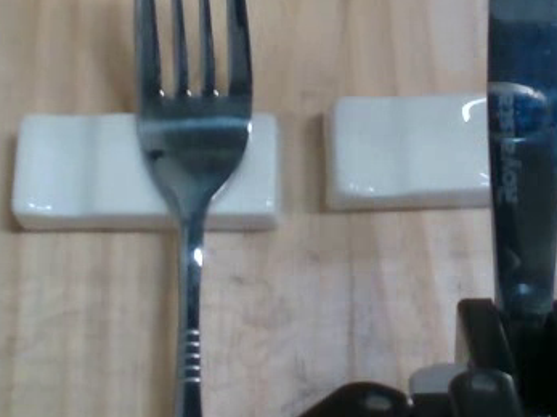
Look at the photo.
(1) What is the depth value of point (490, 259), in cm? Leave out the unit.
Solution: 28.8
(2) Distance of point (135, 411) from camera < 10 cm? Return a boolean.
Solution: False
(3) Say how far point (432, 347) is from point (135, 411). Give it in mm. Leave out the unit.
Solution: 86
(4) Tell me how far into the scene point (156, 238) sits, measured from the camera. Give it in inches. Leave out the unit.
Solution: 11.4
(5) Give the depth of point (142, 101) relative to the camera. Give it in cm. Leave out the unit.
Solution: 27.6
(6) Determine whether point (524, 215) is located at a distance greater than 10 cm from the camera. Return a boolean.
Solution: True
